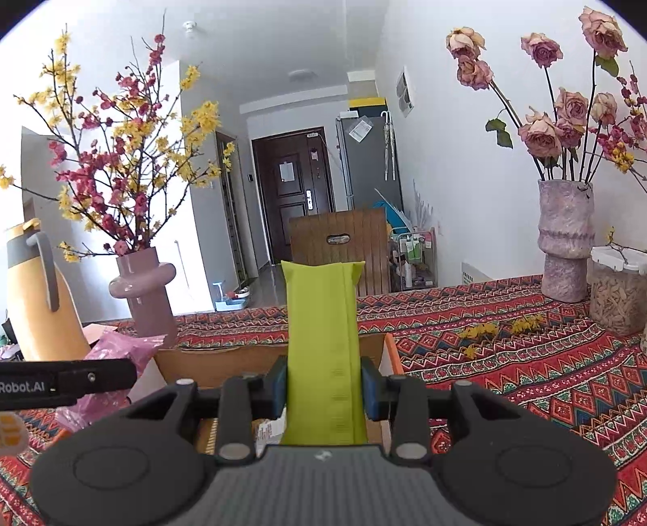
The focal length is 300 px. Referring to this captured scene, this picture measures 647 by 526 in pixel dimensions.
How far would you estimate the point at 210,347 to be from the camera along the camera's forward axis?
524mm

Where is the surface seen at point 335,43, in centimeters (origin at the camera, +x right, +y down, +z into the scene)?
(11.8, -253.5, 229.9)

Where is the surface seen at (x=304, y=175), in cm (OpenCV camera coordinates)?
(-31.2, -184.7, 453.9)

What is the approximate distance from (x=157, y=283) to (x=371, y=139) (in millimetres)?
2790

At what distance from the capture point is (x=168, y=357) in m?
0.37

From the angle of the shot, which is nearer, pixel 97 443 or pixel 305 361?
pixel 97 443

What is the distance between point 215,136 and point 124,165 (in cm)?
331.9

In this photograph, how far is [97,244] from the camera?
2.54 metres

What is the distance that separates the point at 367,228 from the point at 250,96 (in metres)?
3.78

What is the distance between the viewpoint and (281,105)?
3.83m

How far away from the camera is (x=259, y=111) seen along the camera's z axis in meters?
3.86

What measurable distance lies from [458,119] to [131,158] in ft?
4.36

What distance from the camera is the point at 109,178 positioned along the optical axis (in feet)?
1.26

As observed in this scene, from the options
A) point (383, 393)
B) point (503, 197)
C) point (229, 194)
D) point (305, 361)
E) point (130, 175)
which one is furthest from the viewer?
point (229, 194)

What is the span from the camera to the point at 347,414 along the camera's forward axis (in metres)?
0.11

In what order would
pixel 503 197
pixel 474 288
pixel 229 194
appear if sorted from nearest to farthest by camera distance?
pixel 474 288 < pixel 503 197 < pixel 229 194

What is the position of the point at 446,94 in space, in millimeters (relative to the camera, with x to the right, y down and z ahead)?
(605, -975, 1164)

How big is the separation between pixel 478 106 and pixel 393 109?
1782 millimetres

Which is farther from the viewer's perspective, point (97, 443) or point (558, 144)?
point (558, 144)

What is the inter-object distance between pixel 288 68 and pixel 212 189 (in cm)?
175.1

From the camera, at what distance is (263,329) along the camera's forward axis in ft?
1.89

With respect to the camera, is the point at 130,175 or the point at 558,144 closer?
the point at 558,144

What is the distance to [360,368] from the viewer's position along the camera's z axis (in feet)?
0.41
